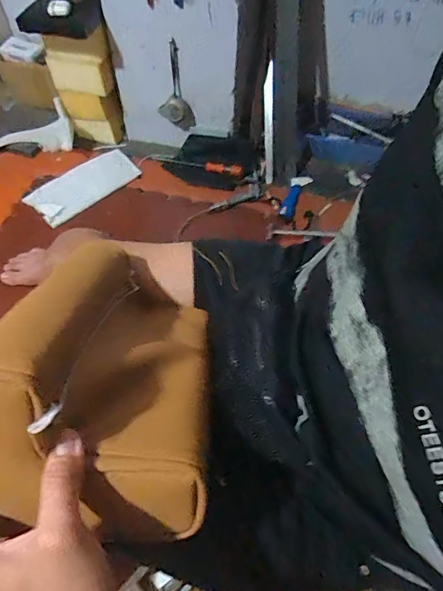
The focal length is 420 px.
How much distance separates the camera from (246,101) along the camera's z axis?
45.26 inches

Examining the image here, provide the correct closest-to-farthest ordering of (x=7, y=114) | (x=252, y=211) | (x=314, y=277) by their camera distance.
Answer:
(x=314, y=277)
(x=252, y=211)
(x=7, y=114)

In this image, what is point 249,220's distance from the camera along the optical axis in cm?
106.4

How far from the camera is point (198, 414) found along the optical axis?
1.149 feet

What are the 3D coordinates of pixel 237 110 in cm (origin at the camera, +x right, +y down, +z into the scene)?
(4.3, -50.6, 114.8)

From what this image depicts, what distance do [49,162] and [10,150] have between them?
110 mm

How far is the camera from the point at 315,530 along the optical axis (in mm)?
391

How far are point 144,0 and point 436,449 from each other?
1.103 m

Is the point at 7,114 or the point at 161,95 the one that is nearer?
the point at 161,95

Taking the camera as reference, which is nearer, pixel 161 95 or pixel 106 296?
pixel 106 296

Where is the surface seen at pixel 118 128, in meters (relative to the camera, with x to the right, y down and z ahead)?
(-0.295, -0.478, 1.201)

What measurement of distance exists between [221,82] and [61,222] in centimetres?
54.6

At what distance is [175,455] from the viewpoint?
0.986 feet

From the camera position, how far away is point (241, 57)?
108.1 centimetres

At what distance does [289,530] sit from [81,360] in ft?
0.829

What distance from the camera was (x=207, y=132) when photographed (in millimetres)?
1170

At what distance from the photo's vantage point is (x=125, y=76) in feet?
3.621

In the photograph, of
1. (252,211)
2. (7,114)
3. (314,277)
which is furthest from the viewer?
(7,114)

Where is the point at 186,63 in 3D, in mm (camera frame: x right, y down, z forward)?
(-89, -585, 1057)

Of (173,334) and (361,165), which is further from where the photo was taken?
(361,165)

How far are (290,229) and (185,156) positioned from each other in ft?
1.242

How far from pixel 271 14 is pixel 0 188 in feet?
2.740

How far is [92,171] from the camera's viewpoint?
1132mm
